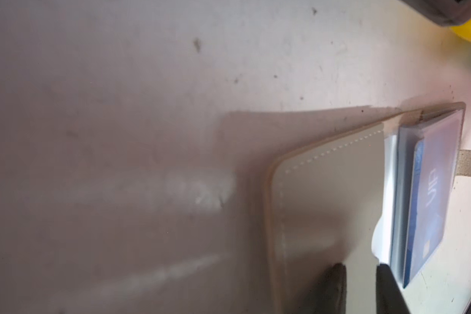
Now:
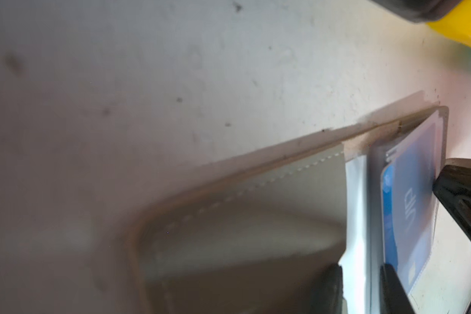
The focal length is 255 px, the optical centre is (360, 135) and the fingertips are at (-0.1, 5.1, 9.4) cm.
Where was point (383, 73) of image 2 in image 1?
[409, 68]
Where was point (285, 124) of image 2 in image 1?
[337, 102]
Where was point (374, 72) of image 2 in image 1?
[402, 67]
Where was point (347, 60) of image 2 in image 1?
[383, 55]
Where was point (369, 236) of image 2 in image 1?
[395, 208]
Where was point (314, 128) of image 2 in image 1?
[356, 107]
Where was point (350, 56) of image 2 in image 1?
[385, 52]
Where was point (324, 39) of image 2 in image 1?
[368, 37]
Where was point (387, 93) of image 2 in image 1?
[411, 85]
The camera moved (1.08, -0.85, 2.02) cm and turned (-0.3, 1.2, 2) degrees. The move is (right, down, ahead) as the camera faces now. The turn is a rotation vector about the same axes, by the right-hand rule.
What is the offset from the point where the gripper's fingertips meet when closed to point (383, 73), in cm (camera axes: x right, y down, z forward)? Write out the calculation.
Match in image 1: (409, 68)
Lens distortion: small
With the camera's turn undone = (409, 68) rotated by (0.3, -1.2, -2) degrees = (401, 65)
Disparity in x = 401 − 383 = 18 px
Pixels from centre = 401 − 360 = 41 px
Depth = (focal length × move right − pixels from centre × move ahead) / disparity = (255 × 1.08 − 41 × 2.02) / 18 = (275.4 − 82.82) / 18 = 192.58 / 18 = 10.7 cm
Right of the camera ≈ 1.0 cm
Down from the camera ≈ -2.4 cm
From the fingertips = (right, down, depth) − fingertips = (1.0, -2.4, 10.7) − (-0.1, 5.1, 9.4) = (1.1, -7.5, 1.3) cm
Between the fingers? no
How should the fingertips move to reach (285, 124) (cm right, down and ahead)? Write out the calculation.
Match in image 1: (337, 102)
Lens distortion: small
With the camera's turn undone = (337, 102) rotated by (0.3, -1.2, -2) degrees = (330, 101)
Disparity in x = 330 − 285 = 45 px
Pixels from centre = 330 − 360 = -30 px
Depth = (focal length × move right − pixels from centre × move ahead) / disparity = (255 × 1.08 − (-30) × 2.02) / 45 = (275.4 − (-60.6)) / 45 = 336 / 45 = 7.5 cm
Right of the camera = (x − centre x) × depth / focal length = (285 − 360) × 7.5 / 255 = -2.2 cm
Down from the camera = (y − centre y) × depth / focal length = (124 − 135) × 7.5 / 255 = -0.3 cm
From the fingertips = (right, down, depth) − fingertips = (-2.2, -0.3, 7.5) − (-0.1, 5.1, 9.4) = (-2.1, -5.4, -1.9) cm
Between the fingers? no
